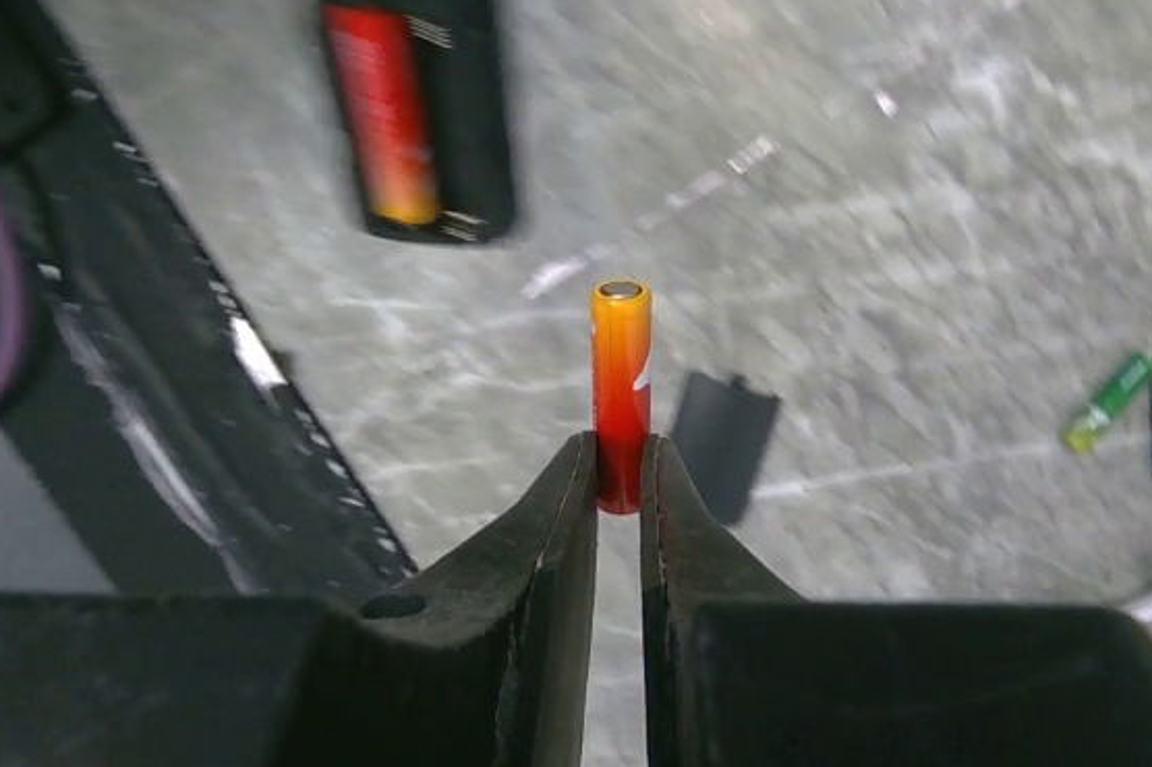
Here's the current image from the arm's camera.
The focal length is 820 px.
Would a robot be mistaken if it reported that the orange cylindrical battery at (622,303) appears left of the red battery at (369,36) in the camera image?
Yes.

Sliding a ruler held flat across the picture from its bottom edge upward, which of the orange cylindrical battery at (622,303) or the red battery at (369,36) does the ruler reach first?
The orange cylindrical battery.

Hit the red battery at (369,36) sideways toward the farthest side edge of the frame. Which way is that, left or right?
Right.

